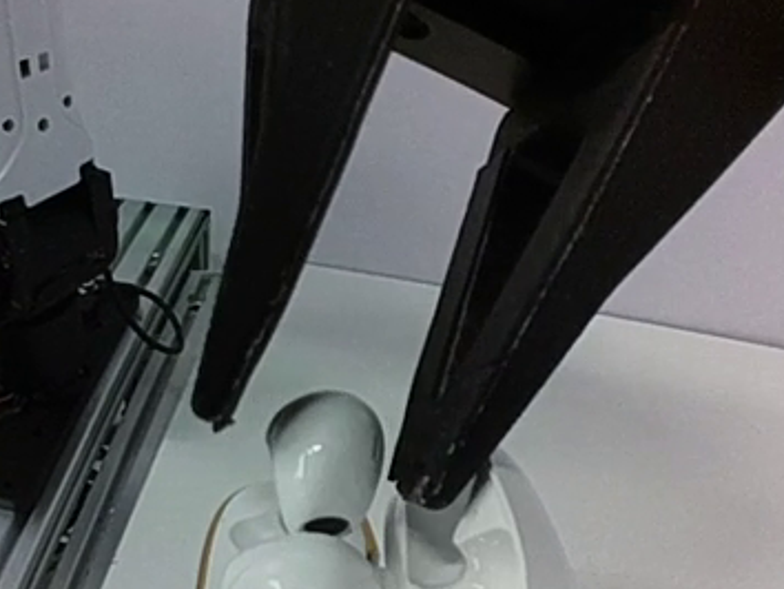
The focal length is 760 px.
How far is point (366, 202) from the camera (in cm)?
56.0
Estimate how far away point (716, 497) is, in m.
0.436
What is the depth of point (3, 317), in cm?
37.2
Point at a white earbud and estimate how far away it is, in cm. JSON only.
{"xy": [324, 437], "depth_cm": 9.2}
